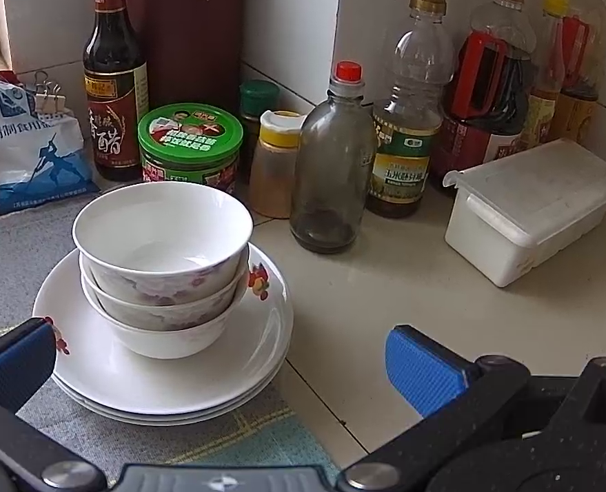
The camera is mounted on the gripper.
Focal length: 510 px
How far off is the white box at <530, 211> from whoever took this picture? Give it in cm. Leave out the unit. 40.4
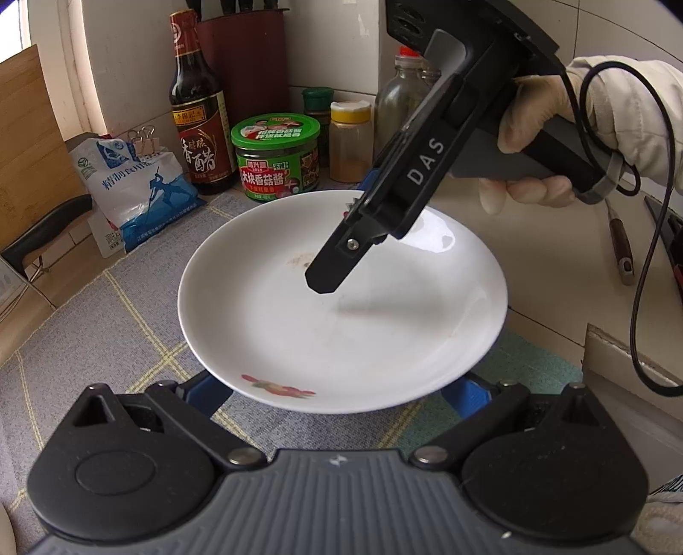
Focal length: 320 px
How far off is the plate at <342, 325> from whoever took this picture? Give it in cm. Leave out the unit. 16.8
